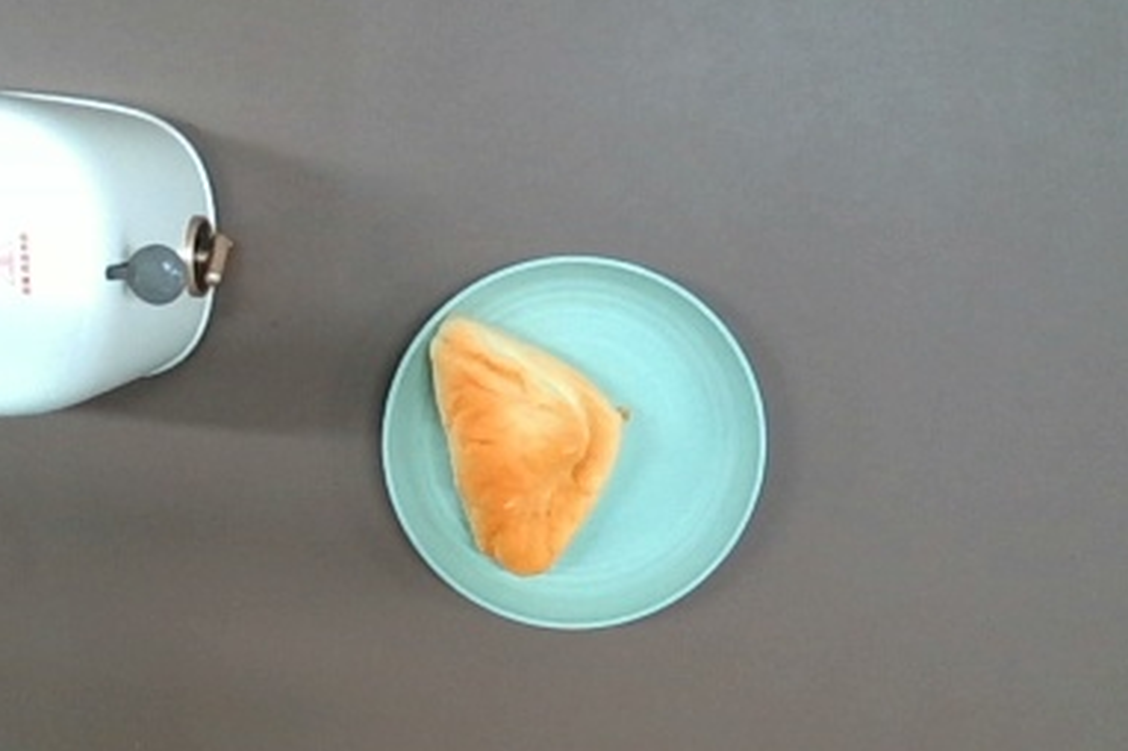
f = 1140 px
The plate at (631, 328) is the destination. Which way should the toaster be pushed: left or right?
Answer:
right
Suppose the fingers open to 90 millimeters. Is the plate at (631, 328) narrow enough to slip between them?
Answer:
no
